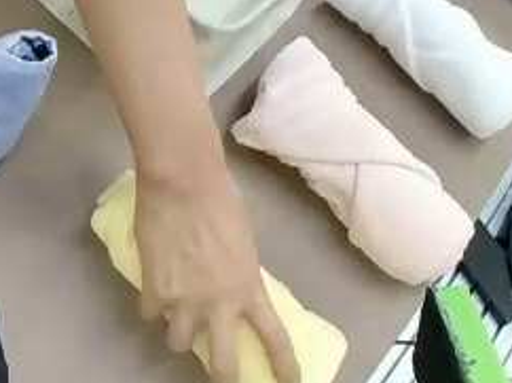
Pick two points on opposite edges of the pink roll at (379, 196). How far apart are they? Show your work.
Physical size ~ 22.6 cm
Edge pixels: (261, 78), (451, 268)
Size in pixels = sqrt((451 - 261)**2 + (268 - 78)**2) = 269 px
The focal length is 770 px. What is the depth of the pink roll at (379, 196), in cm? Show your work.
Depth = focal length * physical size / size in pixels = 770 * 22.6 / 269 = 64.7 cm
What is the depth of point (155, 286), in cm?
50.1
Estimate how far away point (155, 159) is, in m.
0.488
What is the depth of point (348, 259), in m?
0.653
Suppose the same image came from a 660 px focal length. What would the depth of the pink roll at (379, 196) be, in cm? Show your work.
Depth = focal length * physical size / size in pixels = 660 * 22.6 / 269 = 55.4 cm
